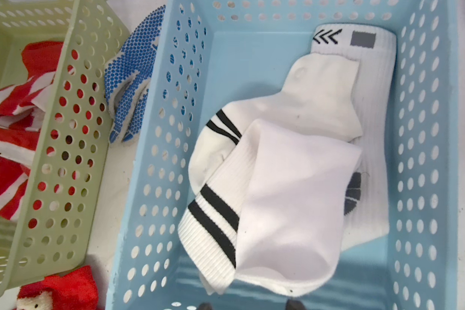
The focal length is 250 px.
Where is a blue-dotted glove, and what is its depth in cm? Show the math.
Position in the image: (128, 73)
Endpoints: (114, 142), (137, 26)
Apparent size = sqrt((137 - 114)**2 + (142 - 26)**2) = 118 px
Real size ~ 13.2 cm
Depth = focal length * real size / apparent size = 250 * 13.2 / 118 = 28.0 cm
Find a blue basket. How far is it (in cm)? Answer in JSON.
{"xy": [383, 309], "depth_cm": 21.2}
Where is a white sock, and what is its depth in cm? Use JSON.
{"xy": [363, 43], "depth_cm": 24.0}
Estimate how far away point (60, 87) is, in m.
0.23
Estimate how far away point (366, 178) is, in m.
0.21
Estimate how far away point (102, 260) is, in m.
0.27
